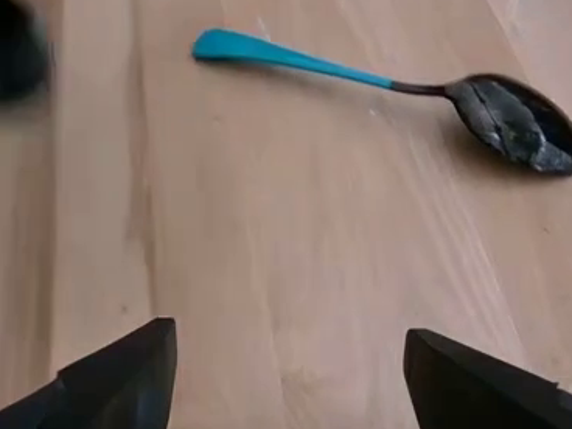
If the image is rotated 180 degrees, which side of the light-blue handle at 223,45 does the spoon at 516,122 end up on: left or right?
left
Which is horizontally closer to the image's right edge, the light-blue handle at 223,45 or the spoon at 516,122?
the spoon
